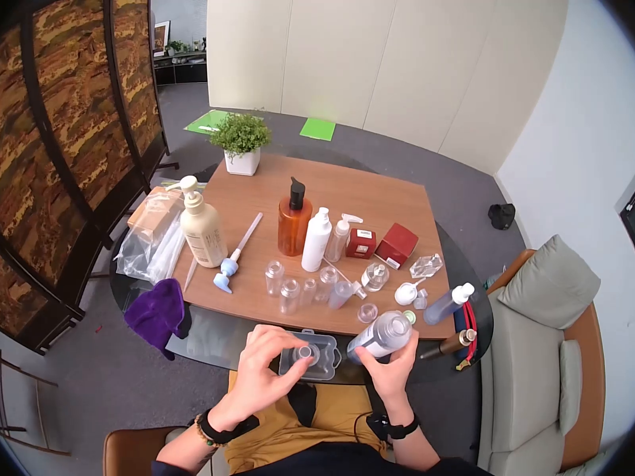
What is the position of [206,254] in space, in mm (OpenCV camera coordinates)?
(-229, 35, 464)

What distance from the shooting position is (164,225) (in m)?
0.538

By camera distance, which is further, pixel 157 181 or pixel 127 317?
pixel 157 181

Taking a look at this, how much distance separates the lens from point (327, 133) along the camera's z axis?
239.8 centimetres

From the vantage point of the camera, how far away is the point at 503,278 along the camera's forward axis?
37.56 inches

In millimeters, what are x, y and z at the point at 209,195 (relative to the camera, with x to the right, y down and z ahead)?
(-324, -128, 672)

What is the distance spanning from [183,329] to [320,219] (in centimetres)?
37.0

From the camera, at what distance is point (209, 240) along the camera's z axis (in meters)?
0.436

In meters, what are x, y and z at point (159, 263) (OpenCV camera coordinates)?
(-0.367, 0.060, 0.479)

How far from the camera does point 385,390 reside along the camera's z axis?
0.334 meters

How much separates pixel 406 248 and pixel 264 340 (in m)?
0.418

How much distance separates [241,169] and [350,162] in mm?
420

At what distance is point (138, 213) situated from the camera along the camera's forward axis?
51.1 centimetres

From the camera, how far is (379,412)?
1.249 ft

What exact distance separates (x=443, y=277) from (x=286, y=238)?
0.441 meters

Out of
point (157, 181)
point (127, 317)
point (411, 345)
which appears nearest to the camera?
point (411, 345)

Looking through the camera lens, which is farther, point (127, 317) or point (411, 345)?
point (127, 317)

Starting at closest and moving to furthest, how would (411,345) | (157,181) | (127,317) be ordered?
(411,345) → (127,317) → (157,181)

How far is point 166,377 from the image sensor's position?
782 mm

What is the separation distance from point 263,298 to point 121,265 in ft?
1.204

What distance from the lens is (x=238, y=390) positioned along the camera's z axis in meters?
0.278

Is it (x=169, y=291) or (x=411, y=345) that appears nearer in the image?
(x=411, y=345)

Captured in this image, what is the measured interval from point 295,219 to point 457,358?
53.4 centimetres
